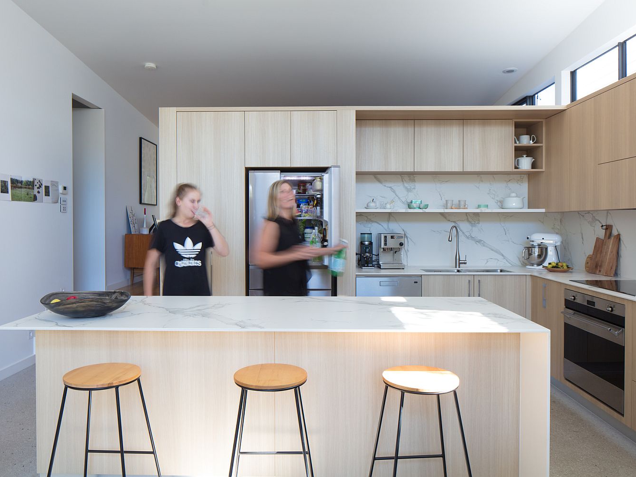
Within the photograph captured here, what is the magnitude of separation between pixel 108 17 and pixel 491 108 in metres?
3.44

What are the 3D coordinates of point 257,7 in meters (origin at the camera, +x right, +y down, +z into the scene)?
(-0.49, -1.85, 3.43)

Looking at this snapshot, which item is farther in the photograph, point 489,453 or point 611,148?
point 611,148

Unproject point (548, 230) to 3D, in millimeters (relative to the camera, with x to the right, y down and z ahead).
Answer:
(2407, -88, 4590)

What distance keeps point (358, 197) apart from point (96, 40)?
9.81ft

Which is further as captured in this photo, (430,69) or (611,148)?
(430,69)

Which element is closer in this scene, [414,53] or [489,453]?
[489,453]

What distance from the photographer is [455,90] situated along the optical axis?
5.46 meters

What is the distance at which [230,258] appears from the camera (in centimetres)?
387

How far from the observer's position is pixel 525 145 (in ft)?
13.8

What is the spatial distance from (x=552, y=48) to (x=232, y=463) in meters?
4.49

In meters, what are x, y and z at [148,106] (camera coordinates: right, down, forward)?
(-2.50, -1.94, 6.25)

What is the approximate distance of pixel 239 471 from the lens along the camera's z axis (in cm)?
203

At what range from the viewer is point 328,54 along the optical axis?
14.3 feet

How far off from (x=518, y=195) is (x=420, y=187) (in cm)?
103

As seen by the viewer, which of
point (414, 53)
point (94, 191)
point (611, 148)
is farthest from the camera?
point (94, 191)

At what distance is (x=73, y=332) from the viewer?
78.5 inches

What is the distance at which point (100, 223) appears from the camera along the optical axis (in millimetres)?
5292

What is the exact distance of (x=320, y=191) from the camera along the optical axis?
3.83 m

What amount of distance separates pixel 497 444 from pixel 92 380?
5.93ft

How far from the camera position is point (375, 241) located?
4.67 m

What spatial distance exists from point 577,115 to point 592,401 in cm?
227

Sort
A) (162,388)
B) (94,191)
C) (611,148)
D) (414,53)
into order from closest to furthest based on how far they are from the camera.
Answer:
1. (162,388)
2. (611,148)
3. (414,53)
4. (94,191)
